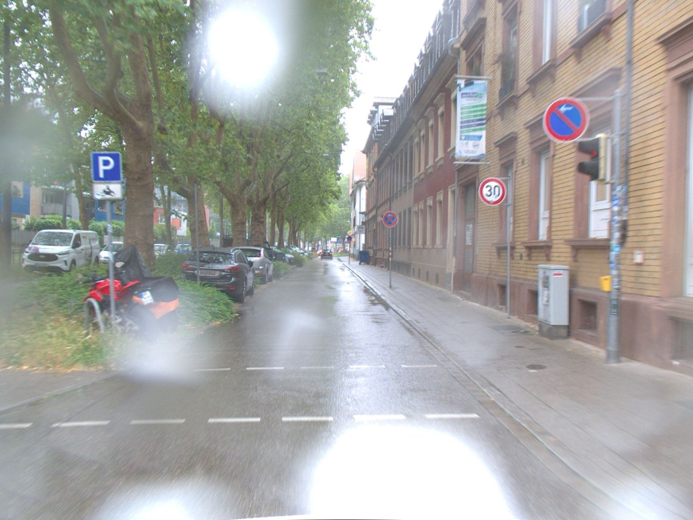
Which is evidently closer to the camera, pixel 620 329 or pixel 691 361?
pixel 691 361

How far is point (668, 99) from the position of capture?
893cm

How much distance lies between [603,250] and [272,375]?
5609 mm

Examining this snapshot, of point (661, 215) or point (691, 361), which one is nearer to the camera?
point (691, 361)

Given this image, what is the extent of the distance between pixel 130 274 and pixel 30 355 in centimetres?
187

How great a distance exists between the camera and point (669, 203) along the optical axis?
8.82 m

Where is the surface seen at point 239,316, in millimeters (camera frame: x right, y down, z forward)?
(-2568, 1277, 16736)

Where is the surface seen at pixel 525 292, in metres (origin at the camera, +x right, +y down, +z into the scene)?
(3.89, 0.67, 15.27)

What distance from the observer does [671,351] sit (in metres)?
8.57

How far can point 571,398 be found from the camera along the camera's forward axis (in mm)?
7406

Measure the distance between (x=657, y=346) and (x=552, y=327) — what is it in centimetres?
319

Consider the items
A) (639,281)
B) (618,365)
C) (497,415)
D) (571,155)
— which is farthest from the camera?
(571,155)

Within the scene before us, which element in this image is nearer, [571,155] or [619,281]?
[619,281]

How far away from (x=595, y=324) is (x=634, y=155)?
3092mm

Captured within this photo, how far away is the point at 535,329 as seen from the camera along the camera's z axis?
13430mm

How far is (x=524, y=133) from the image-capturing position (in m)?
9.87

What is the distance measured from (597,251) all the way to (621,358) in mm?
2408

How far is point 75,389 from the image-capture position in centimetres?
846

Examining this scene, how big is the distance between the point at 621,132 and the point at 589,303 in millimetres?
3380

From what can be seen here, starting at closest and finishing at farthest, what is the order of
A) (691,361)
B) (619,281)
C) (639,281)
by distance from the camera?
(691,361) → (639,281) → (619,281)

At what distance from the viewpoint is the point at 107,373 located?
9362 millimetres

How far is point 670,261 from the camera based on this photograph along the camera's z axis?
8786 mm

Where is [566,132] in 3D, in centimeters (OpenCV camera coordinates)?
(305, -169, 973)
